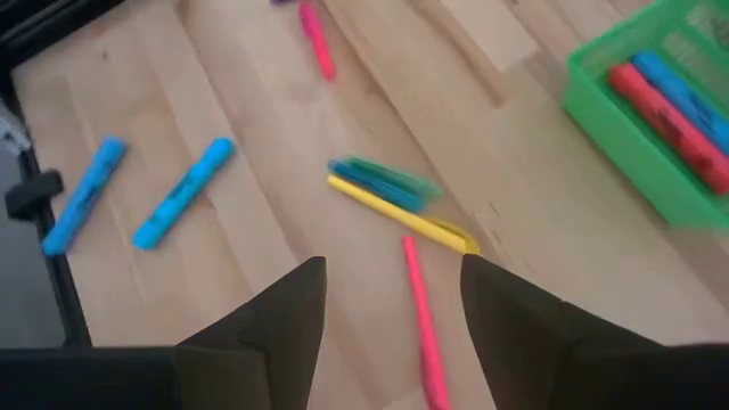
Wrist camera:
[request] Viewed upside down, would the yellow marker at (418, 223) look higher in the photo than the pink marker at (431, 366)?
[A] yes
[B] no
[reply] B
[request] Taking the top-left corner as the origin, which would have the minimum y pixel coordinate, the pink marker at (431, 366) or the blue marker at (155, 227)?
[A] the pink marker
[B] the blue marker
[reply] B
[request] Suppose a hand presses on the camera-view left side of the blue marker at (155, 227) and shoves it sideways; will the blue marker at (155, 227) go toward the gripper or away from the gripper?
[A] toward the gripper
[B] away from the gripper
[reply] A
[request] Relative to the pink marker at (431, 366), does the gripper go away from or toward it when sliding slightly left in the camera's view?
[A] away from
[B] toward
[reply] A
